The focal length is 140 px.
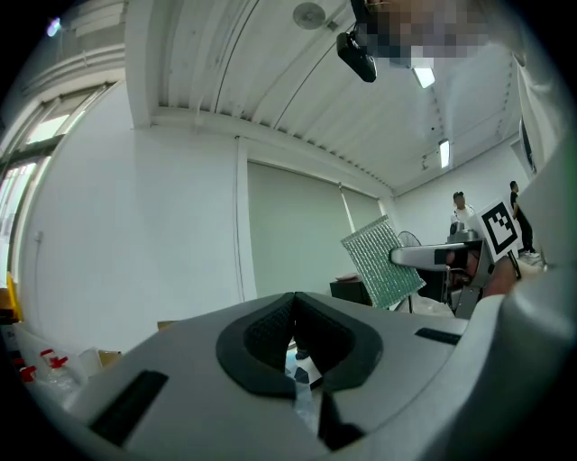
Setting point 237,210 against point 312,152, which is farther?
point 312,152

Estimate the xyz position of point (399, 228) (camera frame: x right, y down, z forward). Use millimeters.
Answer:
(3154, -9, 3344)

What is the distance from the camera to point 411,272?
15.4 cm

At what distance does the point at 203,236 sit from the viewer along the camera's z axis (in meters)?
0.90

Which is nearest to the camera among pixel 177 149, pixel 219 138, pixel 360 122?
pixel 177 149

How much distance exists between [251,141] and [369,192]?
2.86 metres

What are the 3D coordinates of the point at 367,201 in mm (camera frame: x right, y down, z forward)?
(1883, -678, 3078)

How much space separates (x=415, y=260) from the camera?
0.453 feet

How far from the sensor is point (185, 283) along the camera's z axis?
733 millimetres

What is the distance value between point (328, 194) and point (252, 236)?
151.1 cm

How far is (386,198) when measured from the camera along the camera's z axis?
3457 mm

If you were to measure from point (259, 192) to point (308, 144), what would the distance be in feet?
3.65

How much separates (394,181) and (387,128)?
2111 mm

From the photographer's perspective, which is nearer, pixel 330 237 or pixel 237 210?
pixel 237 210

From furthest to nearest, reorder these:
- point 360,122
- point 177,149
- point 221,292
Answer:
point 360,122 → point 177,149 → point 221,292

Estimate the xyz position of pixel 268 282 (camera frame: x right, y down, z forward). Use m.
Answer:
(-0.216, 0.509, 1.225)

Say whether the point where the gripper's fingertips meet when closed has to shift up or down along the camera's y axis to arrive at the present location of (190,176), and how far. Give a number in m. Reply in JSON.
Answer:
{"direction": "up", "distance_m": 0.497}

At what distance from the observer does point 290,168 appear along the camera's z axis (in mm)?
1806

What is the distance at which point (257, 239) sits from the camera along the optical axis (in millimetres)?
1306

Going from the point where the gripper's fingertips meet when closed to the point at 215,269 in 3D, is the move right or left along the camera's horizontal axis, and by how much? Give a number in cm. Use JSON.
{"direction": "left", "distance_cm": 54.7}

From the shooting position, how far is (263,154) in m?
1.58

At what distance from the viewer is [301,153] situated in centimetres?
172.1

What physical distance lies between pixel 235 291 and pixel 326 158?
2.20m

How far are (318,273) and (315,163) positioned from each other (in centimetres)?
157.7

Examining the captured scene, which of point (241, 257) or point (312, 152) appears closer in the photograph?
point (241, 257)

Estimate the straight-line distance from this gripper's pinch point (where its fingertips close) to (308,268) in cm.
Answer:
148.2

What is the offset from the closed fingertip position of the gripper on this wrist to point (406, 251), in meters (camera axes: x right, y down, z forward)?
(0.148, -0.022, 0.041)
